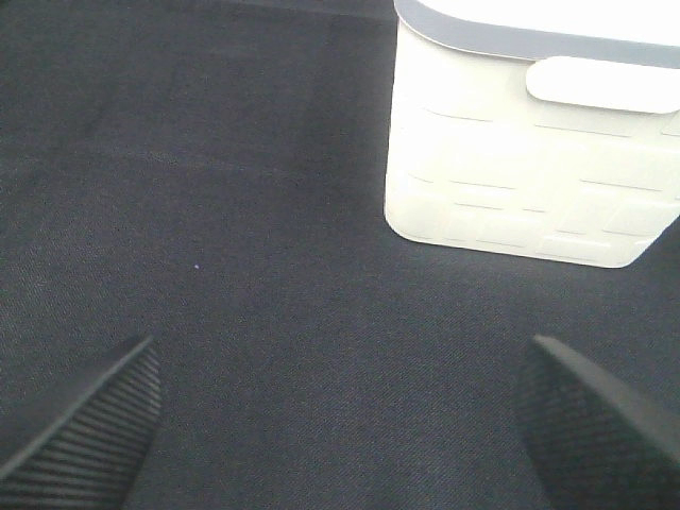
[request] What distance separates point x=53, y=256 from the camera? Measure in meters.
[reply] 0.43 m
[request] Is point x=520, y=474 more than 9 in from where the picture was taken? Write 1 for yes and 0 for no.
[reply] 1
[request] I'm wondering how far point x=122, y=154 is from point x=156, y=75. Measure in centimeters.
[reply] 13 cm
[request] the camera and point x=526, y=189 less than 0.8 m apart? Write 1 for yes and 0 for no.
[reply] 1
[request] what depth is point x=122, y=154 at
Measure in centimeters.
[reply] 51 cm
